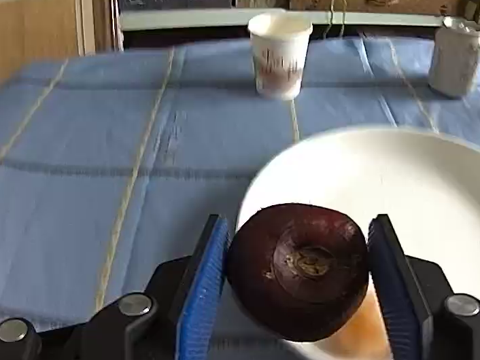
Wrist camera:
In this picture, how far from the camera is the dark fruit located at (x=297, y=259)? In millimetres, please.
Approximately 109mm.
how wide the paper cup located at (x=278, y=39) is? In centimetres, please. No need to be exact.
That'd be about 6cm.
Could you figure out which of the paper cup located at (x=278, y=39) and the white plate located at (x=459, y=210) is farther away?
I'd go with the paper cup.
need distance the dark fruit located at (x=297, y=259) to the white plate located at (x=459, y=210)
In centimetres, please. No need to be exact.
Close to 28cm.
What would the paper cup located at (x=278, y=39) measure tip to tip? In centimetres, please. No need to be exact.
11cm or so.
